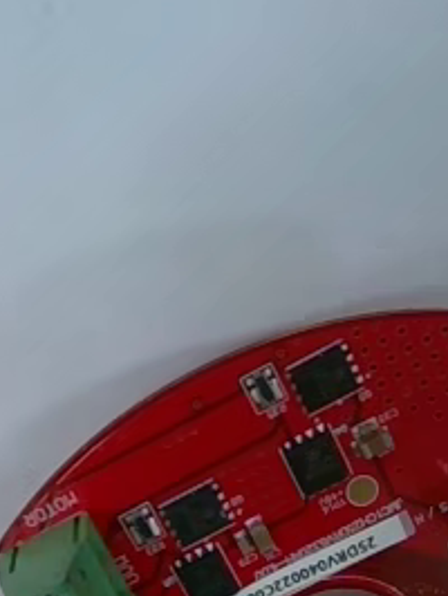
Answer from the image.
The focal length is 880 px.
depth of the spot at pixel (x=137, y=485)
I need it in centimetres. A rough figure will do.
10 centimetres
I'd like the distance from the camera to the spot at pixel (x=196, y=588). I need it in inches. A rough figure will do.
4 inches
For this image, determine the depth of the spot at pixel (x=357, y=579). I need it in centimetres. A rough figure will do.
10 centimetres
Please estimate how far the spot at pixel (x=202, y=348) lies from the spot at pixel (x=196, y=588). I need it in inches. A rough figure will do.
1 inch
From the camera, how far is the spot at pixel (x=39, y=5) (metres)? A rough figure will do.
0.09 metres
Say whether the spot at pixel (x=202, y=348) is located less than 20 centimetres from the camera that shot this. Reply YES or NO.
YES
